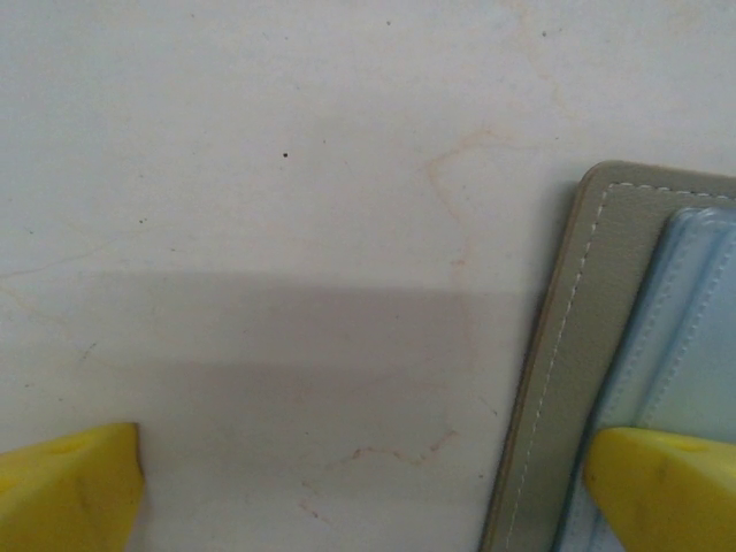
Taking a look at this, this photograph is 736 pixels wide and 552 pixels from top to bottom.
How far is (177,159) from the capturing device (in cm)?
7.2

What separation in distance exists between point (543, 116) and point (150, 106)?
61 mm

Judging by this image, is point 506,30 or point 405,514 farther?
point 405,514

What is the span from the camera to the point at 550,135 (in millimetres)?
70

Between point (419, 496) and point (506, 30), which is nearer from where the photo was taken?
point (506, 30)

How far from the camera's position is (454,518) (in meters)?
0.090

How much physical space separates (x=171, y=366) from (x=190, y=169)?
0.036 m

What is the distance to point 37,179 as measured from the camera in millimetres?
73

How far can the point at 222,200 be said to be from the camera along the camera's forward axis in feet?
0.241

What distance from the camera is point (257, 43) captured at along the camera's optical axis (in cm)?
6.7

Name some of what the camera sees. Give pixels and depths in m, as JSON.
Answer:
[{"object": "card holder", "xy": [575, 345], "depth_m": 0.078}]

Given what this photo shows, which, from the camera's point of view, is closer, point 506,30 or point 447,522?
point 506,30

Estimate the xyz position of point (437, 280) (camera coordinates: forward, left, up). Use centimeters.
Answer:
(7.6, -1.2, -0.1)

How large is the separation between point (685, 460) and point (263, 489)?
7.4 centimetres

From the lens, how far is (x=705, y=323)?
0.254 ft

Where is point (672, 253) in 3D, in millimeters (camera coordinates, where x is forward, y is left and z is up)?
(73, -50, 4)

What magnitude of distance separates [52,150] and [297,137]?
0.130ft

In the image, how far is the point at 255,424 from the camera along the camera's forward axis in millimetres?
85
